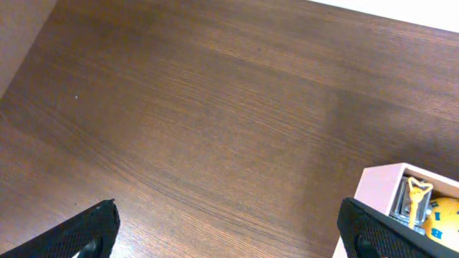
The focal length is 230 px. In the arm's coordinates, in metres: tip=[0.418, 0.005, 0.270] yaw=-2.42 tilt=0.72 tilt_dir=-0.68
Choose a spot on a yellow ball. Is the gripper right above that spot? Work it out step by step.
Yellow ball: pixel (442, 221)
Spot straight below the gripper: (255, 195)
Gap right in the picture ≈ 0.219 m
Gap up in the picture ≈ -0.026 m
Picture right, in the arm's axes = (cos(yaw), sin(yaw)) = (cos(-2.42), sin(-2.42)) = (-0.751, -0.661)
Picture up, in the arm's axes = (-sin(yaw), cos(yaw)) = (0.661, -0.751)
Move = gap right × picture right + gap up × picture up = 0.219 × (-0.751, -0.661) + (-0.026) × (0.661, -0.751) = (-0.182, -0.125) m
New position = tip + move = (0.418, 0.005) + (-0.182, -0.125) = (0.236, -0.120) m
Distance to move = √((-0.182)² + (-0.125)²) = 0.221 m
Lined up (within 0.02 m)? 0.221 ≥ 0.02, so no
